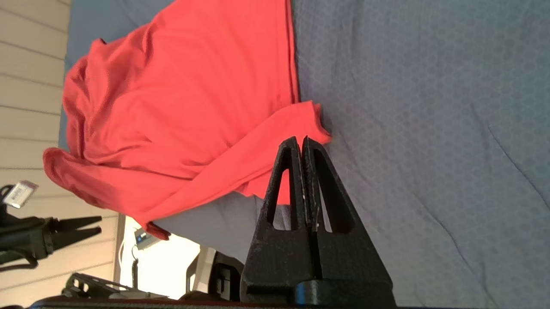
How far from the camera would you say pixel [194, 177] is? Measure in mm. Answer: approx. 378 millimeters
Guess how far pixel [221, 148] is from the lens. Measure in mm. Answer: approx. 347 millimeters
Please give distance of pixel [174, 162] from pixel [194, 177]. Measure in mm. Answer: approx. 42 millimeters
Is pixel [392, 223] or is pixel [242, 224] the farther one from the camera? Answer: pixel [242, 224]
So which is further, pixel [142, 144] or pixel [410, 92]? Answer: pixel [142, 144]
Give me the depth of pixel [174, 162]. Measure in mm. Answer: approx. 396 millimeters
